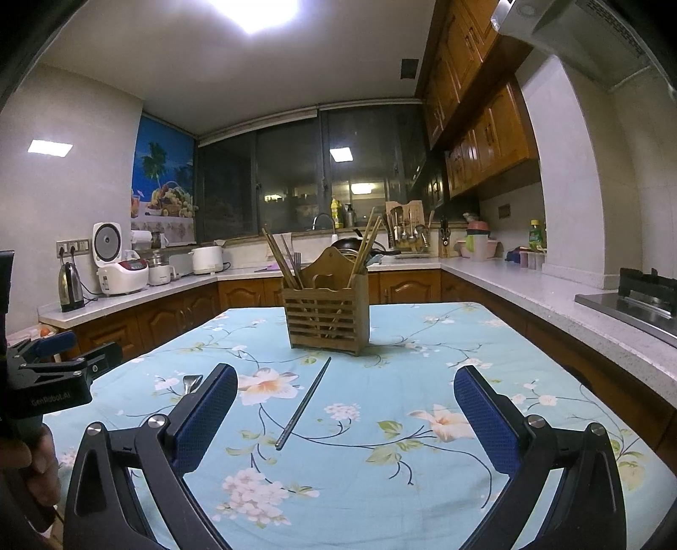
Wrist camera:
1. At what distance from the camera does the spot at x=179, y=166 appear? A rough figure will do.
About 1.91m.
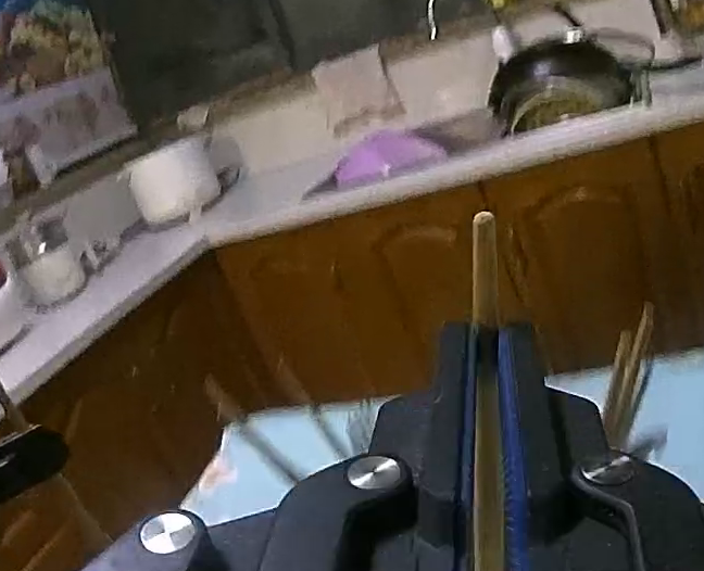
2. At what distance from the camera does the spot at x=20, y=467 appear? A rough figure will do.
About 0.22m.
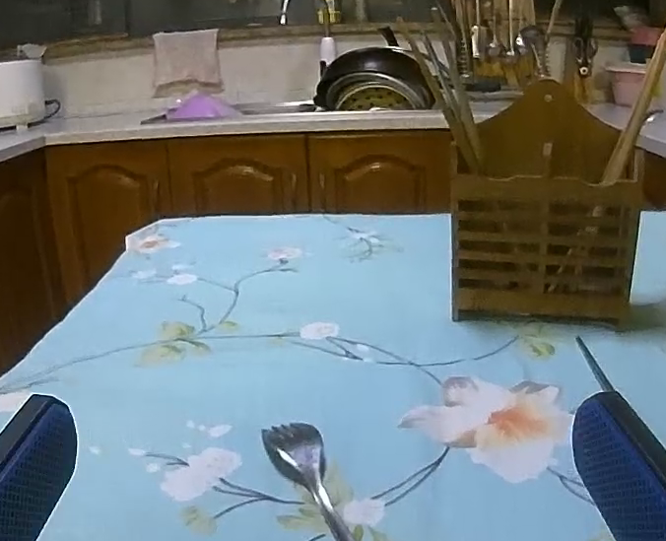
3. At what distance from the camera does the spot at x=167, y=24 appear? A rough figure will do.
About 2.00m.
